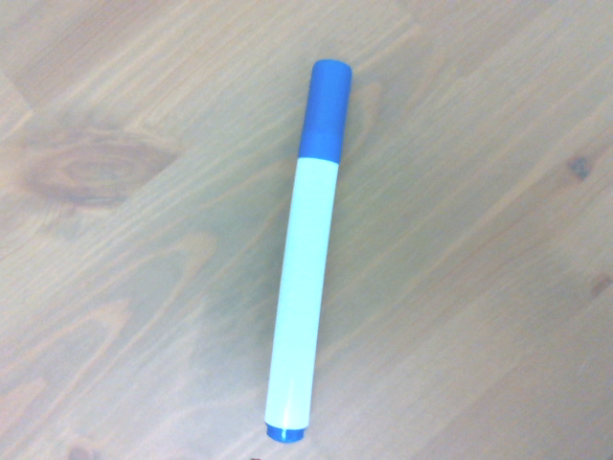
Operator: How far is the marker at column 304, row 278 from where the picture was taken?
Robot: 0.193 meters.
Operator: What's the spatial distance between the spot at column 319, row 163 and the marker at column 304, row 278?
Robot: 0.039 meters.
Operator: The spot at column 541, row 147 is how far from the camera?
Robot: 0.213 meters.
